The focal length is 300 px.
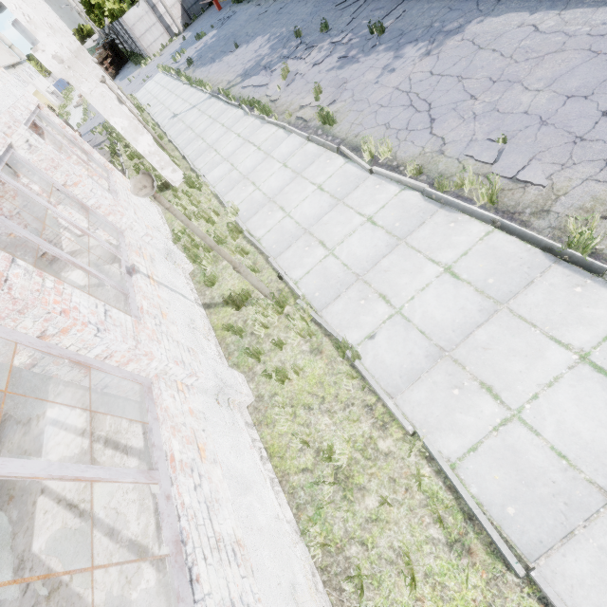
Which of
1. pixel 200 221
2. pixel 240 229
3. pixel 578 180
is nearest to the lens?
pixel 578 180

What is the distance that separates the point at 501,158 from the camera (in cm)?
531

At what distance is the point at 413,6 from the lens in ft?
32.4

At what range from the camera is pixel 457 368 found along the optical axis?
404cm

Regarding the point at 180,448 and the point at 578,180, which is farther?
the point at 578,180

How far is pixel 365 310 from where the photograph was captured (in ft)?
16.8

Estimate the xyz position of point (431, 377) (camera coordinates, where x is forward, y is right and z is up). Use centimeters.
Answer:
(414, 174, -100)

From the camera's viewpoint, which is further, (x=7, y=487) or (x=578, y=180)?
(x=7, y=487)

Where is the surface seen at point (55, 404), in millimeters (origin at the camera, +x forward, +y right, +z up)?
(5902, -4823, -1964)

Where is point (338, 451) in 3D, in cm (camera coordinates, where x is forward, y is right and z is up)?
(396, 45, -194)

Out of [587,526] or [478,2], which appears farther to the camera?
[478,2]

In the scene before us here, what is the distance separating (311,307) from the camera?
570 centimetres

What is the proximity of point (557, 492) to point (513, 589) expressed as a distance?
1.00 meters

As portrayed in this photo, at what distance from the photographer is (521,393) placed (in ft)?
11.8

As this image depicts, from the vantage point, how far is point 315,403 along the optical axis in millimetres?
4723

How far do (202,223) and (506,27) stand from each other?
9080 millimetres

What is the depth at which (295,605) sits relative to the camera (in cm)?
300

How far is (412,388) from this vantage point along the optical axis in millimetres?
4176

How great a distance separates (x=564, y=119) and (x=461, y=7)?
6144mm

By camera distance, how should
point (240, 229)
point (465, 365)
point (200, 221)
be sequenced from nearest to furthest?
point (465, 365), point (240, 229), point (200, 221)

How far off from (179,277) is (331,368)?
459cm

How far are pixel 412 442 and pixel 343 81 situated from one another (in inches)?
409

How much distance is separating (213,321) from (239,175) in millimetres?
5367
